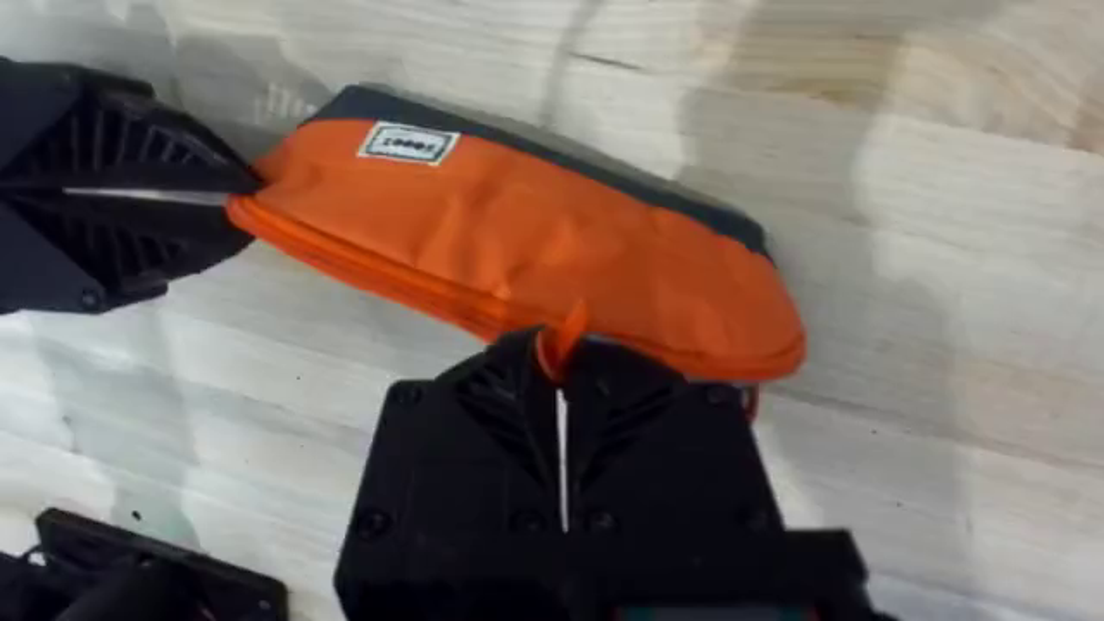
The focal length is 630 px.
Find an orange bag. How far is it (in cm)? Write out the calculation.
Position in the image: (457, 218)
Edges: (270, 154), (803, 344)
Apparent size = sqrt((803 - 270)**2 + (344 - 154)**2) = 566 px
Real size ~ 22.6 cm
Depth = focal length * real size / apparent size = 630 * 22.6 / 566 = 25.2 cm
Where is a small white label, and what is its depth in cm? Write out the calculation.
Position in the image: (404, 144)
Edges: (366, 138), (452, 148)
Apparent size = sqrt((452 - 366)**2 + (148 - 138)**2) = 87 px
Real size ~ 3.7 cm
Depth = focal length * real size / apparent size = 630 * 3.7 / 87 = 26.8 cm
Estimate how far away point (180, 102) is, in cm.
32.0
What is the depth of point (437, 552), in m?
0.10
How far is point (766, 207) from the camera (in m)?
0.28
